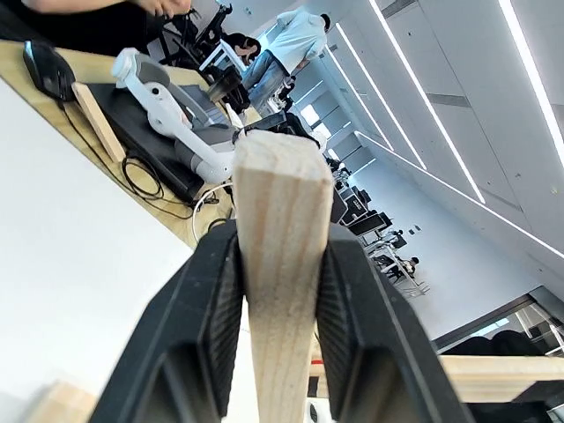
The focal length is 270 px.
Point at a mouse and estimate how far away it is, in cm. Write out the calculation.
Pixel: (51, 74)
Edges: (31, 78), (67, 62)
Apparent size = √((67 - 31)² + (78 - 62)²) = 39 px
Physical size ≈ 6.6 cm
Depth = focal length · physical size / apparent size = 270 · 6.6 / 39 = 45.7 cm
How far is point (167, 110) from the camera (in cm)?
52.9
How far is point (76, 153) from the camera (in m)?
0.394
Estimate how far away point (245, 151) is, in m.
0.070
